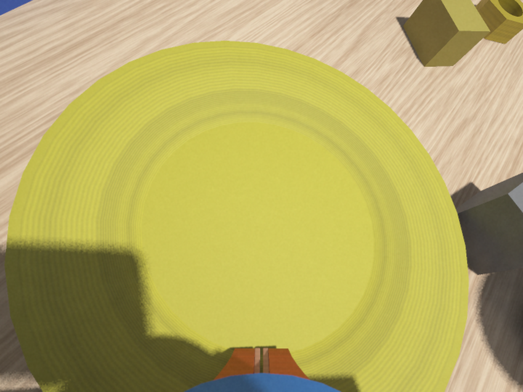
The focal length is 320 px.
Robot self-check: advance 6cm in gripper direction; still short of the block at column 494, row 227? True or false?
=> False.
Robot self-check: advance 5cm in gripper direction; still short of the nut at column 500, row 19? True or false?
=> True.
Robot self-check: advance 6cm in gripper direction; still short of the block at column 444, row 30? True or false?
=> True.
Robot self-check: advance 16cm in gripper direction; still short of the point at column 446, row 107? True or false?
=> False.
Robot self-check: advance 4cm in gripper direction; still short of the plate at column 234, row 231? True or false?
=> False.
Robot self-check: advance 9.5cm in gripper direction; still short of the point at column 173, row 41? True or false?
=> False.
